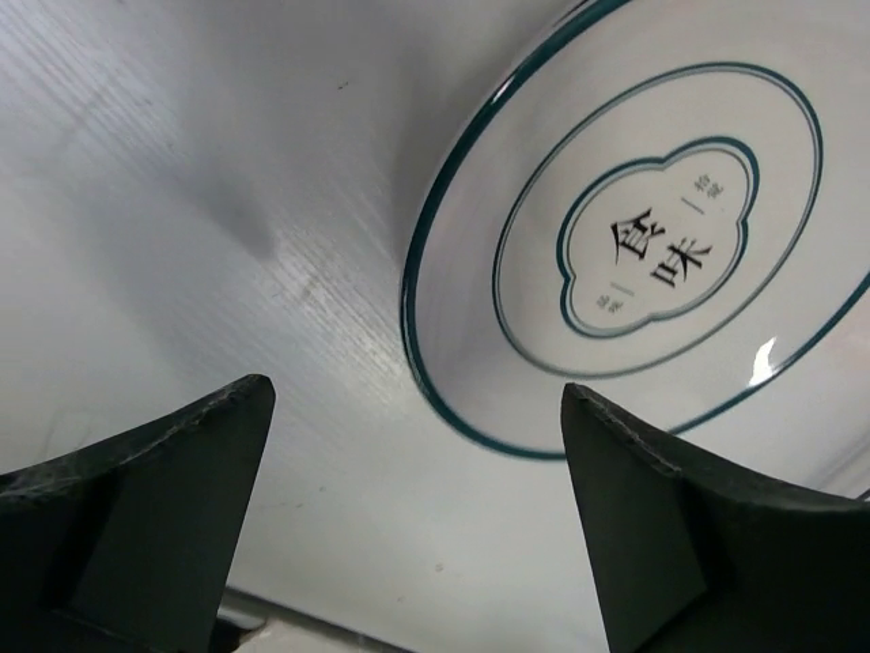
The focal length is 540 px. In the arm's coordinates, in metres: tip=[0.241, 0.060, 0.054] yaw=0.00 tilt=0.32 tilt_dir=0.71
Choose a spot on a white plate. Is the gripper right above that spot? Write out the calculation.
White plate: at (645, 225)
Where the gripper would land: (386, 301)
Error right in the picture ≈ 0.092 m
Error up in the picture ≈ 0.019 m
Picture right, in the arm's axes = (cos(yaw), sin(yaw)) = (cos(0.00), sin(0.00)) = (1.000, 0.000)
Picture up, in the arm's axes = (-sin(yaw), cos(yaw)) = (0.000, 1.000)
Move = error right × picture right + error up × picture up = 0.092 × (1.000, 0.000) + 0.019 × (0.000, 1.000) = (0.092, 0.019) m
Target = tip + move = (0.241, 0.060) + (0.092, 0.019) = (0.333, 0.079) m
Distance to move = √(0.092² + 0.019²) = 0.094 m
Lined up (within 0.02 m)? 0.094 ≥ 0.02, so no
